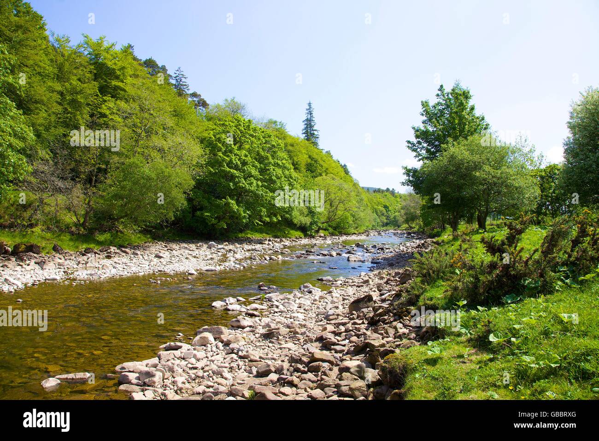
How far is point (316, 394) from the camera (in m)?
5.621
